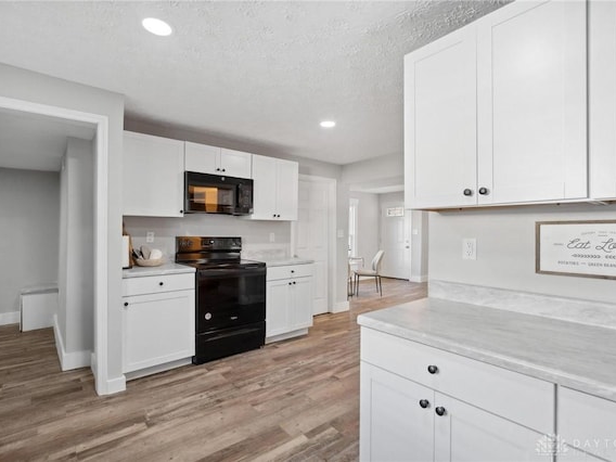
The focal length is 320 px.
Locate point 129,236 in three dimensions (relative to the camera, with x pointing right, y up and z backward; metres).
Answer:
(-1.61, -0.05, -2.92)

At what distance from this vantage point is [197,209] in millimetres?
3262

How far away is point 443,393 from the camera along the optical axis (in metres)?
1.18

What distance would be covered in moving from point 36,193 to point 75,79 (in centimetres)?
317

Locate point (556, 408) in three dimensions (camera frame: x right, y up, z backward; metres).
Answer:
(0.71, -0.50, -0.92)

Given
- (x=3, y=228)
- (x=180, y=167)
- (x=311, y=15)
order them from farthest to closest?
1. (x=3, y=228)
2. (x=180, y=167)
3. (x=311, y=15)

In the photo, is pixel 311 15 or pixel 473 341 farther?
pixel 311 15

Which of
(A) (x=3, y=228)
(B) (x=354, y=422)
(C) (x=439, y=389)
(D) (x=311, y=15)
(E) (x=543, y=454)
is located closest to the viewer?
(E) (x=543, y=454)

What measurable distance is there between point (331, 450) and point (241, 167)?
2.79 meters

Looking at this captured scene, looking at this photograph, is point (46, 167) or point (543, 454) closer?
point (543, 454)

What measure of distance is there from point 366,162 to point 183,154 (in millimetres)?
2606

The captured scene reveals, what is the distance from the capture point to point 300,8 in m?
1.58

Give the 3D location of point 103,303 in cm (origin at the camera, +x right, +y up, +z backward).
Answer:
(-156, -55, -248)

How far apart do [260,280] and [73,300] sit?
1.74 m

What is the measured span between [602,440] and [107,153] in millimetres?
3032

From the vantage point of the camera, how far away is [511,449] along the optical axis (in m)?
1.01

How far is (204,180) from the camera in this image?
3311 millimetres

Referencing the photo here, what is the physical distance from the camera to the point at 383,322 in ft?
4.48

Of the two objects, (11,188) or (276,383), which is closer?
(276,383)

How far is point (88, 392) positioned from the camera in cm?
254

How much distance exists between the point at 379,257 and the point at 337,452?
478 cm

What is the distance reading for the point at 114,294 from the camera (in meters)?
2.52

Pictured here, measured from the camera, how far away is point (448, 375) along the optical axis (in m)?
1.16
